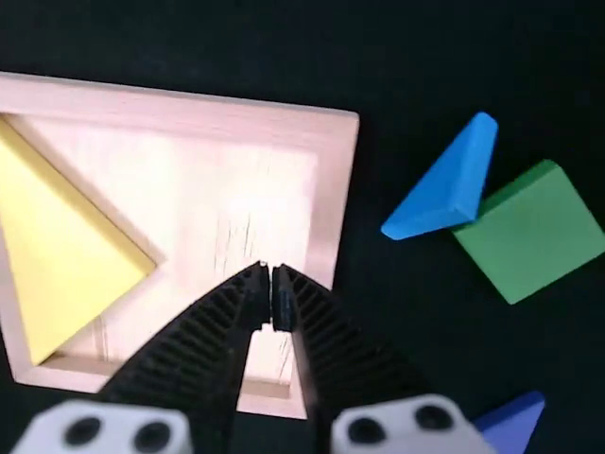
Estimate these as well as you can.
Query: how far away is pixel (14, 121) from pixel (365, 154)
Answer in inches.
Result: around 4.5 in
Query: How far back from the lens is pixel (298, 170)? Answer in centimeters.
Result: around 14.1 cm
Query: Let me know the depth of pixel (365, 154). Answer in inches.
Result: around 5.4 in
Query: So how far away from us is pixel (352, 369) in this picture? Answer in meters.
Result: around 0.088 m
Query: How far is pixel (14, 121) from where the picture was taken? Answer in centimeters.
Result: around 14.1 cm
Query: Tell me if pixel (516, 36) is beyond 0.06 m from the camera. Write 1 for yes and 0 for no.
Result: 1
